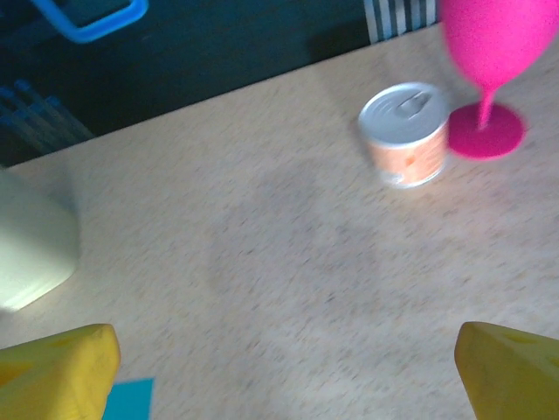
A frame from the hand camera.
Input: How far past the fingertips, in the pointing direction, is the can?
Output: 24.6 centimeters
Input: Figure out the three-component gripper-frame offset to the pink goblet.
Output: right by 14.4 centimeters, then up by 7.7 centimeters, then forward by 19.1 centimeters
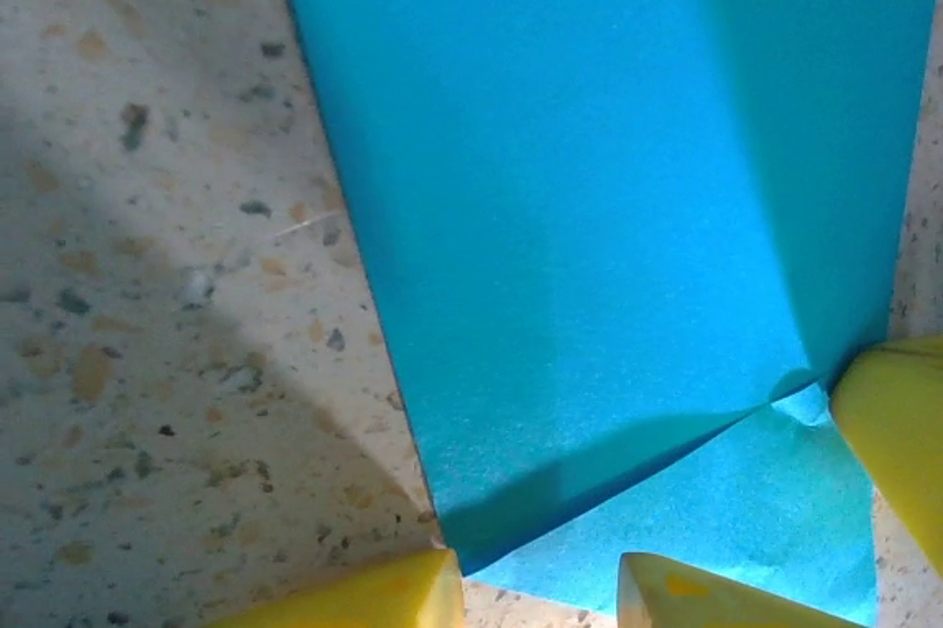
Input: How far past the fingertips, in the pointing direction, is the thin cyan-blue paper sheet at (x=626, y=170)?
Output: 2.4 centimeters
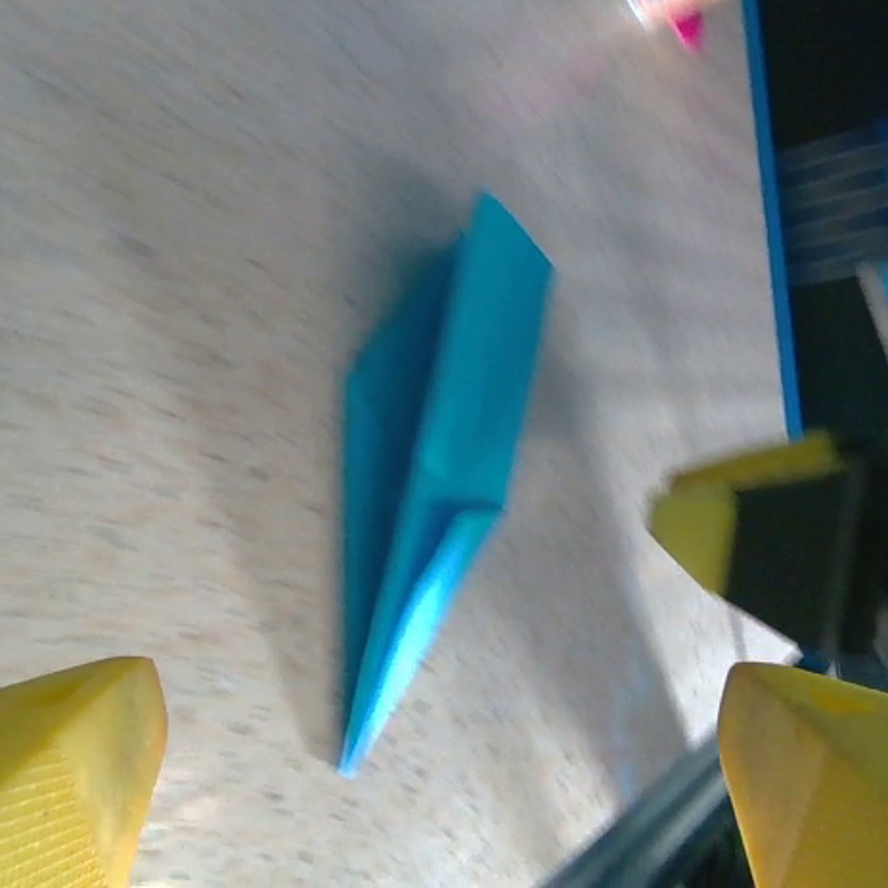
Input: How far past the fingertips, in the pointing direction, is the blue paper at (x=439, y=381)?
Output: 15.9 centimeters
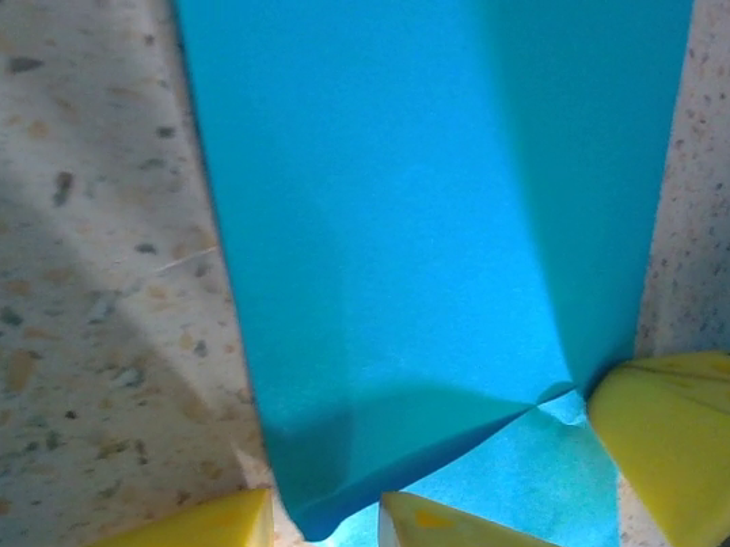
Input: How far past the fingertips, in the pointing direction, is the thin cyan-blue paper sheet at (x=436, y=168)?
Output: 2.8 centimeters
